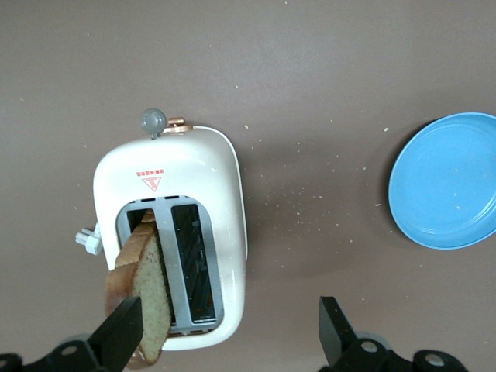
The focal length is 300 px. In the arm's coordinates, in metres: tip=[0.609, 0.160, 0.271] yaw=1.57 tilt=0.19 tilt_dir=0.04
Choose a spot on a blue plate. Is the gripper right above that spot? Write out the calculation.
Blue plate: pixel (443, 176)
Where the gripper would land: (238, 213)
Offset right in the image ≈ 0.295 m
Offset up in the image ≈ -0.002 m
Image right, in the arm's axes = (cos(yaw), sin(yaw)) = (cos(1.57), sin(1.57)) = (0.001, 1.000)
Image up, in the arm's axes = (-sin(yaw), cos(yaw)) = (-1.000, 0.001)
Move = offset right × image right + offset up × image up = 0.295 × (0.001, 1.000) + (-0.002) × (-1.000, 0.001) = (0.002, 0.295) m
New position = tip + move = (0.609, 0.160) + (0.002, 0.295) = (0.611, 0.455) m
Distance to move = √(0.002² + 0.295²) = 0.295 m
Lined up (within 0.02 m)? 0.295 ≥ 0.02, so no
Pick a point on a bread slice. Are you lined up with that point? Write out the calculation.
Bread slice: pixel (138, 275)
Where the gripper would land: (238, 213)
Offset right in the image ≈ -0.079 m
Offset up in the image ≈ -0.025 m
Image right, in the arm's axes = (cos(yaw), sin(yaw)) = (cos(1.57), sin(1.57)) = (0.001, 1.000)
Image up, in the arm's axes = (-sin(yaw), cos(yaw)) = (-1.000, 0.001)
Move = offset right × image right + offset up × image up = -0.079 × (0.001, 1.000) + (-0.025) × (-1.000, 0.001) = (0.025, -0.079) m
New position = tip + move = (0.609, 0.160) + (0.025, -0.079) = (0.634, 0.081) m
Distance to move = √(0.025² + (-0.079)²) = 0.083 m
Lined up (within 0.02 m)? 0.083 ≥ 0.02, so no
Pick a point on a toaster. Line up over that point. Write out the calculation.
Toaster: pixel (180, 173)
Where the gripper would land: (238, 213)
Offset right in the image ≈ -0.050 m
Offset up in the image ≈ 0.047 m
Image right, in the arm's axes = (cos(yaw), sin(yaw)) = (cos(1.57), sin(1.57)) = (0.001, 1.000)
Image up, in the arm's axes = (-sin(yaw), cos(yaw)) = (-1.000, 0.001)
Move = offset right × image right + offset up × image up = -0.050 × (0.001, 1.000) + 0.047 × (-1.000, 0.001) = (-0.047, -0.050) m
New position = tip + move = (0.609, 0.160) + (-0.047, -0.050) = (0.562, 0.110) m
Distance to move = √((-0.047)² + (-0.050)²) = 0.069 m
Lined up already (within 0.02 m)? 0.069 ≥ 0.02, so no
